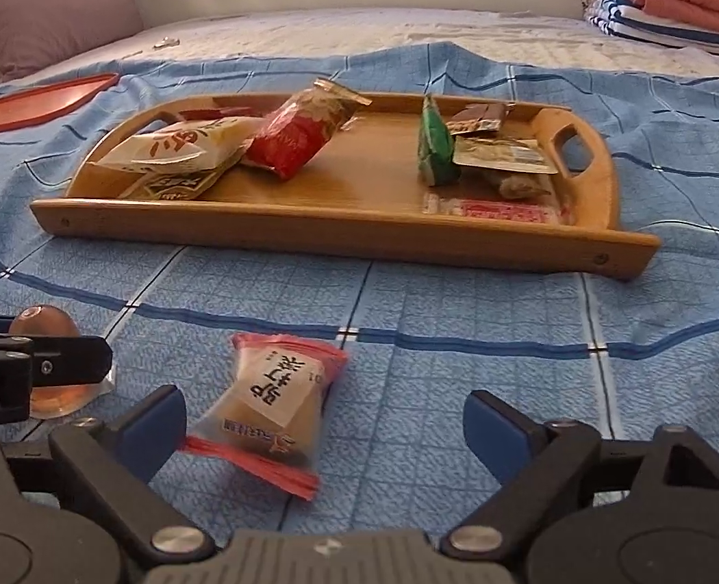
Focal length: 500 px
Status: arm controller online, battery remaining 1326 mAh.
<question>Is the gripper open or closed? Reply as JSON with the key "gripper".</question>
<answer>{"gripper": "open"}</answer>
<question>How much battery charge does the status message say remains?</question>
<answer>The status message says 1326 mAh remains.</answer>
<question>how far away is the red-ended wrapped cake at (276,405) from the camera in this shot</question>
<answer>Roughly 0.161 m.</answer>
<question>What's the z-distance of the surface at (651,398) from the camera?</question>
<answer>0.177 m from the camera.</answer>
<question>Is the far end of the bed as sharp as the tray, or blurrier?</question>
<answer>The far end of the bed looks blurrier than the tray.</answer>
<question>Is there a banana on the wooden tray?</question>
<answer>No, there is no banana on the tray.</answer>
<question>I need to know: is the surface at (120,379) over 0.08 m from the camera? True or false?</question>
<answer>true</answer>
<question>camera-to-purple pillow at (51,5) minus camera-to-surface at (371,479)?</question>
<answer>Around 0.979 m deeper.</answer>
